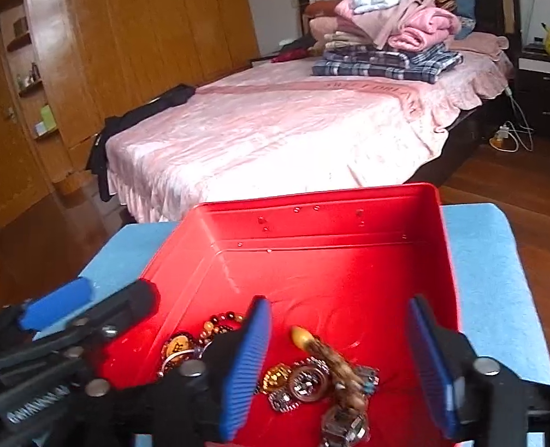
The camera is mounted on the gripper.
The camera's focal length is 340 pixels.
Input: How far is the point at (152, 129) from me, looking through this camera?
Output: Looking through the camera, the point at (152, 129) is about 1.407 m away.
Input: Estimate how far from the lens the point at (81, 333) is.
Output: The point at (81, 333) is at a depth of 0.104 m.
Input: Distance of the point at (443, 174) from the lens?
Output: The camera sees the point at (443, 174) at a depth of 1.250 m.
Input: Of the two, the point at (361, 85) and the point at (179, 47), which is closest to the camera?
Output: In this photo, of the point at (361, 85) and the point at (179, 47), the one closer to the camera is the point at (361, 85).
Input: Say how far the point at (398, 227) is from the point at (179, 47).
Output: The point at (179, 47) lies at a distance from the point at (398, 227) of about 3.413 m.
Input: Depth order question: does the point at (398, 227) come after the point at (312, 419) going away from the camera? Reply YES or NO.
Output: YES
